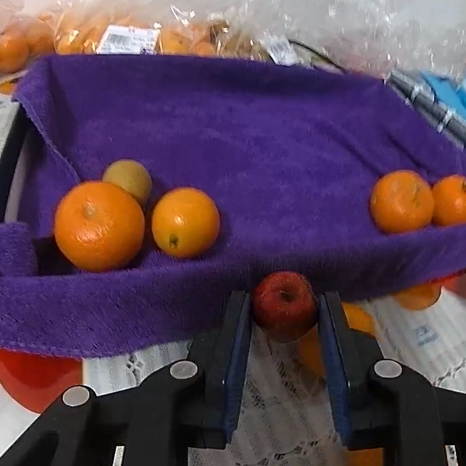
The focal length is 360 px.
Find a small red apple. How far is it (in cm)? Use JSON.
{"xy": [284, 305], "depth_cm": 11.2}
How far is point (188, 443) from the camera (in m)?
0.065
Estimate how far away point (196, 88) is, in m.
0.274
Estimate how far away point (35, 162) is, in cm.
16.8
